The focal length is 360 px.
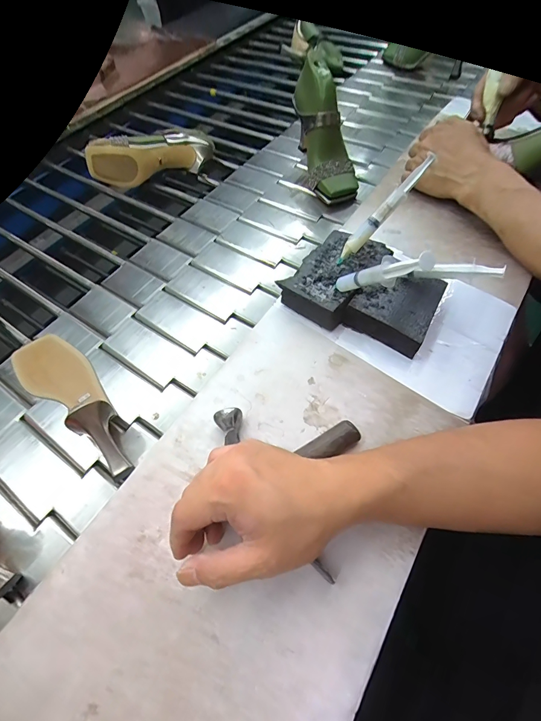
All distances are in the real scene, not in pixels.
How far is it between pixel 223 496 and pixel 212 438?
12.2 cm

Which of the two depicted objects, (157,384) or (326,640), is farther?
(157,384)

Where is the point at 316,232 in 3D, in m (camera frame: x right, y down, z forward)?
(0.077, -0.214, 0.595)

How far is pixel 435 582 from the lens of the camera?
1.400ft

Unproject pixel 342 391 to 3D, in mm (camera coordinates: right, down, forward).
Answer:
(76, 33, 374)

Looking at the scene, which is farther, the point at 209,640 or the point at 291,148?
the point at 291,148

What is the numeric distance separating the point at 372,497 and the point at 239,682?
0.547 feet

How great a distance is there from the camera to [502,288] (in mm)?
435

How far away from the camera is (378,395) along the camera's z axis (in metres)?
0.370

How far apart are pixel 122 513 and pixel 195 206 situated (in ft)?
1.751

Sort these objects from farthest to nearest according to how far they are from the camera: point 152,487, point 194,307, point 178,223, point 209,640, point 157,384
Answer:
point 178,223 > point 194,307 > point 157,384 > point 152,487 > point 209,640

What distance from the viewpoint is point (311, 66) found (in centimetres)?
58.9

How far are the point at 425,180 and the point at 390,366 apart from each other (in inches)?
11.89

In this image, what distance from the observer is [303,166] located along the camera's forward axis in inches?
27.79

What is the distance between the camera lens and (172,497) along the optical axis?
327 millimetres

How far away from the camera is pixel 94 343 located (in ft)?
1.632

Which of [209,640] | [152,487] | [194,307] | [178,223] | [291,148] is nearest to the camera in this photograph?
[209,640]

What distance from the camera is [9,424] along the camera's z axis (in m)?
0.440

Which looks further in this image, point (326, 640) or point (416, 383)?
point (416, 383)

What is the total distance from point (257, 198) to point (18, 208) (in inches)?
19.16

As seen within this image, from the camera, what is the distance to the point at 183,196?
683 millimetres

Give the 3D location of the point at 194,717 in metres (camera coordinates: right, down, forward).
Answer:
(-0.053, 0.249, 0.249)

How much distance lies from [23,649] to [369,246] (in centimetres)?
50.6
